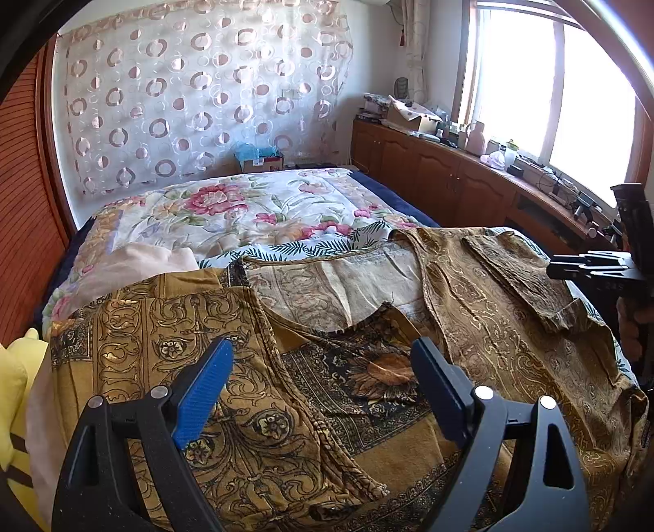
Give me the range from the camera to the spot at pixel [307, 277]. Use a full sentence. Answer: Judging by eye, the spot at pixel [307, 277] is 229mm from the camera.
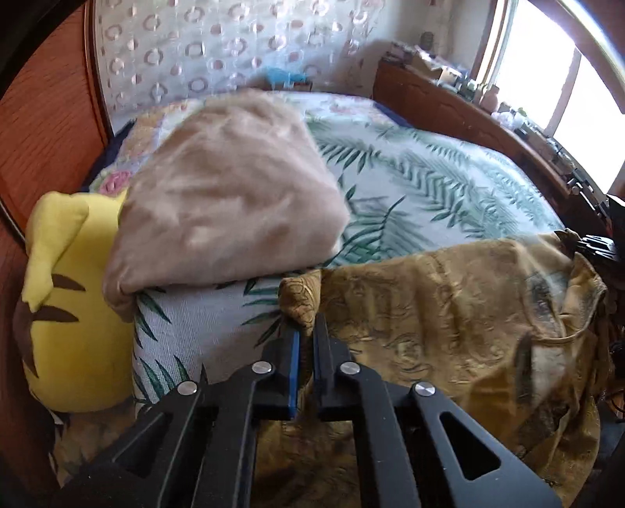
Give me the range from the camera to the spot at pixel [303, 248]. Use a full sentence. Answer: Judging by eye, the spot at pixel [303, 248] is 146mm from the camera.
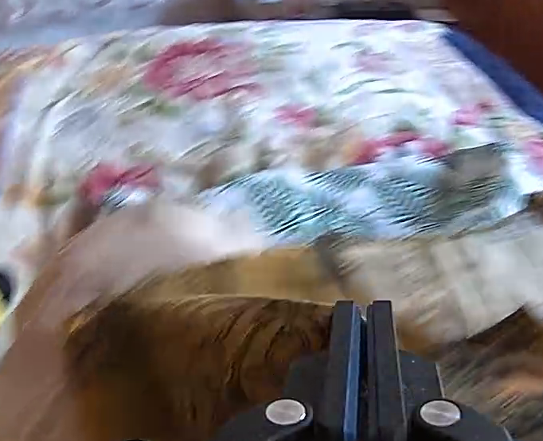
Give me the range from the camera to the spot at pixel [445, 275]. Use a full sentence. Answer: Judging by eye, the spot at pixel [445, 275] is 306mm from the camera.
